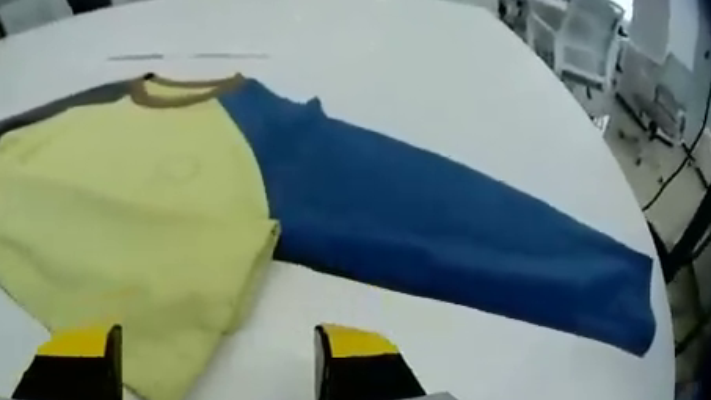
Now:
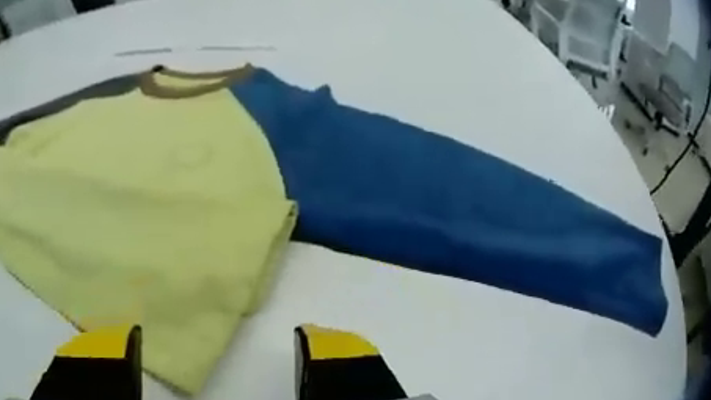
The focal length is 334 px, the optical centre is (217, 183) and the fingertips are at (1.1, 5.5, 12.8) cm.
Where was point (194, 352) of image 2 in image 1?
[173, 369]
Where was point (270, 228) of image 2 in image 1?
[253, 246]
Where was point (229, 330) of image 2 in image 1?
[209, 348]
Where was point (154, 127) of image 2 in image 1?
[143, 137]
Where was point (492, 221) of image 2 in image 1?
[482, 241]
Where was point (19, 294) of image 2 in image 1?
[5, 303]
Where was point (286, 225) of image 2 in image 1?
[268, 243]
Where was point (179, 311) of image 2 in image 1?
[160, 327]
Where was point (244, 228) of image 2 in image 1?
[227, 244]
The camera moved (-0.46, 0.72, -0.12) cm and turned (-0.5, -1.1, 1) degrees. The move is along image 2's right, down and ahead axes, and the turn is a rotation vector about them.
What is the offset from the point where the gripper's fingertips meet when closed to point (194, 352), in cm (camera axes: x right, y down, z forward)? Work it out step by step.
In image 1: (173, 369)
Lens distortion: too large to triangulate
Depth by eye ≈ 13.4 cm
Right of the camera ≈ -1.0 cm
Down from the camera ≈ 7.5 cm
From the fingertips = (right, down, depth) - fingertips = (-1.0, 7.5, 13.4) - (1.1, 5.5, 12.8) = (-2.1, 2.0, 0.6) cm
Is that point where the fingertips would close? no
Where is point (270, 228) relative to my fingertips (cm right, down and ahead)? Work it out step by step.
In image 1: (253, 246)
Lens distortion: small
Without the rotation = (253, 246) rotated by (0.5, 1.1, -1) degrees = (261, 242)
Disparity in y = 242 - 228 = 14 px
Pixels from centre = 242 - 183 = 59 px
Depth = (focal length · move down - pixels from centre · move ahead) / disparity = (334 · 0.72 - 59 · (-0.12)) / 14 = (240.48 - (-7.08)) / 14 = 247.56 / 14 = 17.7 cm
Right of the camera = (x - centre x) · depth / focal length = (270 - 217) · 17.7 / 334 = 2.8 cm
Down from the camera = (y - centre y) · depth / focal length = (228 - 183) · 17.7 / 334 = 2.4 cm
From the fingertips = (right, down, depth) - fingertips = (2.8, 2.4, 17.7) - (1.1, 5.5, 12.8) = (1.7, -3.1, 4.9) cm
Is that point where the fingertips would close? no
